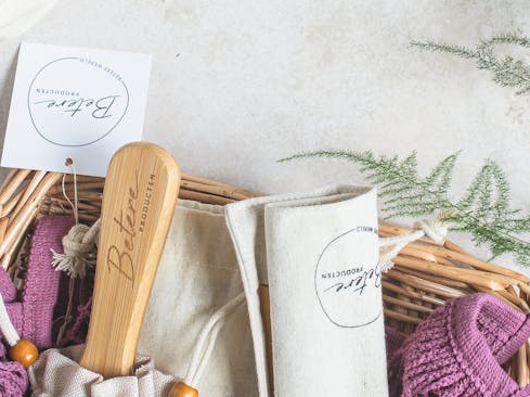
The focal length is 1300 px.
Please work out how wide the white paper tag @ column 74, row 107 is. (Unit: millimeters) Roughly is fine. Approx. 63 millimetres
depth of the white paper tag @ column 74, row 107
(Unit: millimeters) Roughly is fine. Approx. 567 millimetres
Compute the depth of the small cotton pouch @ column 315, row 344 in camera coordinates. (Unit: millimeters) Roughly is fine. Approx. 483 millimetres
